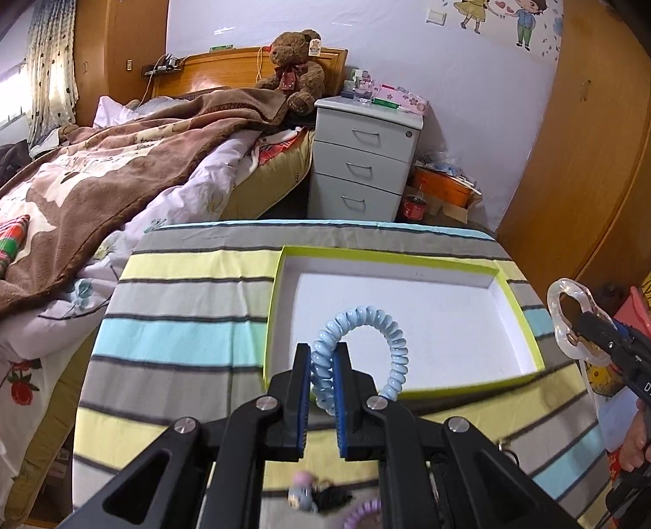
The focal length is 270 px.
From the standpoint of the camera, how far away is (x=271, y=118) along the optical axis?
93.4cm

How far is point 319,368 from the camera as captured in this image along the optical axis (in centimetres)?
11.2

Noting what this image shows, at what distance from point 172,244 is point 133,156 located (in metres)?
0.721

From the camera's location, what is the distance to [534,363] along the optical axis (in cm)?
20.8

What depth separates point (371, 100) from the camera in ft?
3.267

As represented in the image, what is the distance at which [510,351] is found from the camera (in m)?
0.245

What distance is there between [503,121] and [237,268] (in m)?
1.453

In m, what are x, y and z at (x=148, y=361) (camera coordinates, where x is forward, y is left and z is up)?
(0.188, 0.158, -0.084)

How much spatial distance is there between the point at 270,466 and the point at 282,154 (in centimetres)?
93.4

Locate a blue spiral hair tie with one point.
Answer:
(358, 343)

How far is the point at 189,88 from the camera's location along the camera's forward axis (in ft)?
4.445

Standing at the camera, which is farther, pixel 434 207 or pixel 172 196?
pixel 434 207

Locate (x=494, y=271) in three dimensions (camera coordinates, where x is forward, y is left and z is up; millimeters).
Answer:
(302, -224, -6)

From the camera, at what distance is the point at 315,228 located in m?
0.359

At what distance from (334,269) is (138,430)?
9.97 inches

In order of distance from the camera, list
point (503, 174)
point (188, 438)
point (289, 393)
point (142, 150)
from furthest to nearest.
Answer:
1. point (503, 174)
2. point (142, 150)
3. point (289, 393)
4. point (188, 438)

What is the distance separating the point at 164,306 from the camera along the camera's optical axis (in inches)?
9.26

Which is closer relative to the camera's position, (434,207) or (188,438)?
(188,438)
